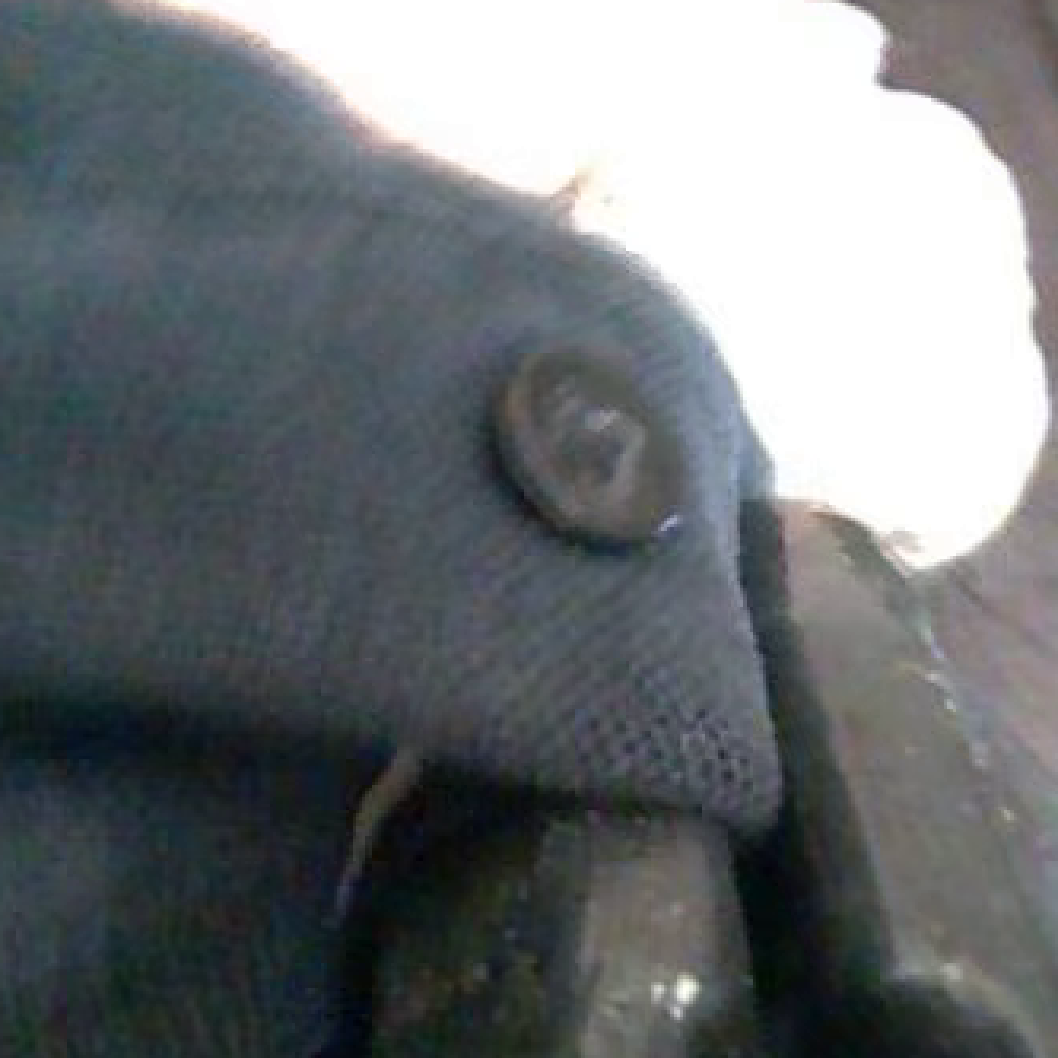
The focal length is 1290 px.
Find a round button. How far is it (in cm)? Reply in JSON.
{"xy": [589, 443], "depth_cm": 6.4}
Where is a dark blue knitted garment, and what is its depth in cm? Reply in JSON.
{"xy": [93, 544], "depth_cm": 6.3}
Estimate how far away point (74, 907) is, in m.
0.06
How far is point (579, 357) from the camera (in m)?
0.07
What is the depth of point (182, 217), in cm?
6.8
